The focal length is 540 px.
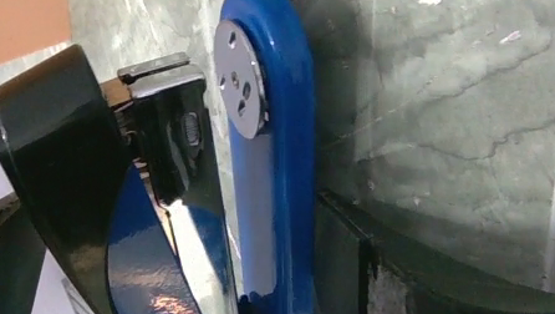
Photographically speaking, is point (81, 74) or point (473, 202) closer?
point (81, 74)

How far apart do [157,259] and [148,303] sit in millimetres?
14

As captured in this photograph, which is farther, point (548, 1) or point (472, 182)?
point (472, 182)

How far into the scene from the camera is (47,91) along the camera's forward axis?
9.4cm

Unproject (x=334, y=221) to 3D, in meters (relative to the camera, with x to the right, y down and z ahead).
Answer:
(0.012, 0.014, 0.124)

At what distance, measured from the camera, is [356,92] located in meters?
0.127

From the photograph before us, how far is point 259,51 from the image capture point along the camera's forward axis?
111mm

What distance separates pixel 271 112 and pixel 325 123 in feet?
0.092

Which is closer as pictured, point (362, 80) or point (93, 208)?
point (93, 208)

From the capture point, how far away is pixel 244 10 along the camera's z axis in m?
0.112

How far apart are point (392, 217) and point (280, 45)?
0.053m

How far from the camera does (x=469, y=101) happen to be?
10.5cm

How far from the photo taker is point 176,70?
11.4cm

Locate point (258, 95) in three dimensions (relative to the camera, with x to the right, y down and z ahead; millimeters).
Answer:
(-4, -13, 112)

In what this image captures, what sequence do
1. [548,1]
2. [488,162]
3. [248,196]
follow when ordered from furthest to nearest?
[248,196] → [488,162] → [548,1]

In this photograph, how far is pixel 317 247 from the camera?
13.9 centimetres

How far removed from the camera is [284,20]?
0.108 metres

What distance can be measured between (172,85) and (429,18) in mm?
51

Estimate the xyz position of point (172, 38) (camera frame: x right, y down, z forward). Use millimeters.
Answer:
(-37, -41, 182)

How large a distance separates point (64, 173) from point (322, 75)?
0.066m

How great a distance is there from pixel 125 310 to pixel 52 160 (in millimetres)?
45

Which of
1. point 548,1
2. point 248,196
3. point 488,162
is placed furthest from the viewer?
point 248,196

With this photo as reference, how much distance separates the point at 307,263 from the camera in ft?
0.453
